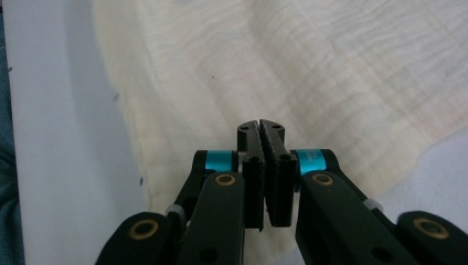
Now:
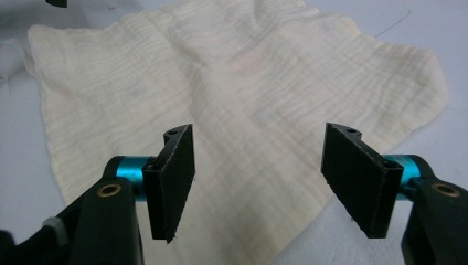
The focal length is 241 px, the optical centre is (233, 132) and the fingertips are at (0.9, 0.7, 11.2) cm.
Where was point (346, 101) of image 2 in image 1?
[449, 39]
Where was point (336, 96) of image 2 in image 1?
[436, 32]
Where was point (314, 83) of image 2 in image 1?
[409, 12]
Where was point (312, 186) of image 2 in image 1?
[403, 134]
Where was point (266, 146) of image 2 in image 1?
[343, 78]
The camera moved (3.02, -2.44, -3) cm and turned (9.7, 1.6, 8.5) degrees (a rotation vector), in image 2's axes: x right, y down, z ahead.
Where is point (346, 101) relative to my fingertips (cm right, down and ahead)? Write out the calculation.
Same point in image 1: (449, 39)
Lens distortion: small
With the camera's turn undone = (449, 39) rotated by (-9.7, -1.6, -8.5) degrees = (414, 57)
Disparity in x = 414 − 346 = 68 px
Pixels from centre = 414 − 233 = 181 px
Depth = (focal length × move right − pixels from centre × move ahead) ÷ disparity = (241 × 3.02 − 181 × (-3)) ÷ 68 = (727.82 − (-543)) ÷ 68 = 1270.82 ÷ 68 = 18.7 cm
Right of the camera = (x − centre x) × depth ÷ focal length = (346 − 233) × 18.7 ÷ 241 = 8.8 cm
Down from the camera = (y − centre y) × depth ÷ focal length = (101 − 132) × 18.7 ÷ 241 = -2.4 cm
From the fingertips = (right, down, depth) − fingertips = (8.8, -2.4, 18.7) − (0.9, 0.7, 11.2) = (7.9, -3.1, 7.5) cm
Between the fingers? no
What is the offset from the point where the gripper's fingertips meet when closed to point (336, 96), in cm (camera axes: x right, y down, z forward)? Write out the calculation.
Same point in image 1: (436, 32)
Lens distortion: small
With the camera's turn undone = (436, 32) rotated by (-9.7, -1.6, -8.5) degrees = (400, 53)
Disparity in x = 400 − 336 = 64 px
Pixels from centre = 400 − 233 = 167 px
Depth = (focal length × move right − pixels from centre × move ahead) ÷ disparity = (241 × 3.02 − 167 × (-3)) ÷ 64 = (727.82 − (-501)) ÷ 64 = 1228.82 ÷ 64 = 19.2 cm
Right of the camera = (x − centre x) × depth ÷ focal length = (336 − 233) × 19.2 ÷ 241 = 8.2 cm
Down from the camera = (y − centre y) × depth ÷ focal length = (96 − 132) × 19.2 ÷ 241 = -2.9 cm
From the fingertips = (right, down, depth) − fingertips = (8.2, -2.9, 19.2) − (0.9, 0.7, 11.2) = (7.3, -3.6, 8.0) cm
Between the fingers? no
